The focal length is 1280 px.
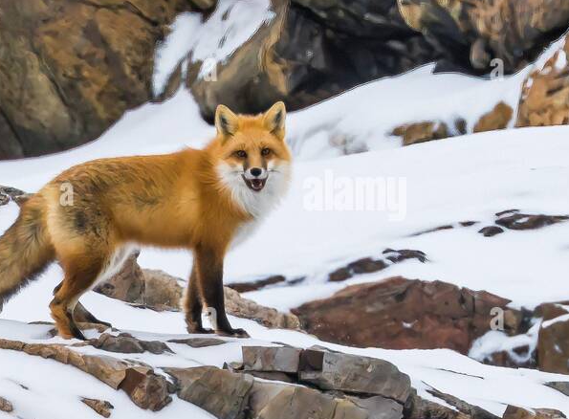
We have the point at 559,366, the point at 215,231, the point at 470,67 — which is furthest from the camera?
the point at 470,67

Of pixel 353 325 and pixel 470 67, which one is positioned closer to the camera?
pixel 353 325

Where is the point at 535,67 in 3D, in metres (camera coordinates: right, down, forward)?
(5.59, -3.17, 28.46)

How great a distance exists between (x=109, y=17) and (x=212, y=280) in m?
30.0

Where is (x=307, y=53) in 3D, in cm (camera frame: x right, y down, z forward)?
(63, -428, 3526)

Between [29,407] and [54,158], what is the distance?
31.2m

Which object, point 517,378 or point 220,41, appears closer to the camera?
point 517,378

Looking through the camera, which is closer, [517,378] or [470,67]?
[517,378]

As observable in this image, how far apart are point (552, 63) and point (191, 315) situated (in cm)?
2013

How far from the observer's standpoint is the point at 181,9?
1544 inches

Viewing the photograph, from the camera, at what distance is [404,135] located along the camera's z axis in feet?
101

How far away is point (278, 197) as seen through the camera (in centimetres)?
916

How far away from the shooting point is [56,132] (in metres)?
38.4

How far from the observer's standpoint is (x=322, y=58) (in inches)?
1389

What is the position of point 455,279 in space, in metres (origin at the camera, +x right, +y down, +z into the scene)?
(1.90, 0.78, 14.14)

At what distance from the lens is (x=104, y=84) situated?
125 ft

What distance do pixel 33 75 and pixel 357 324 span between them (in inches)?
1012

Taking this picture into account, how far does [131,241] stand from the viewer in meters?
8.85

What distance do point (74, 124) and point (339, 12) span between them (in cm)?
907

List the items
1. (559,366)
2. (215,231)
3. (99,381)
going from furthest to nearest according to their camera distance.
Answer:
1. (559,366)
2. (215,231)
3. (99,381)

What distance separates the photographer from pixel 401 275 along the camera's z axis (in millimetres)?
14210

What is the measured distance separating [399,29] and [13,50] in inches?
440

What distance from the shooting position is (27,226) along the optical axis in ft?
29.0
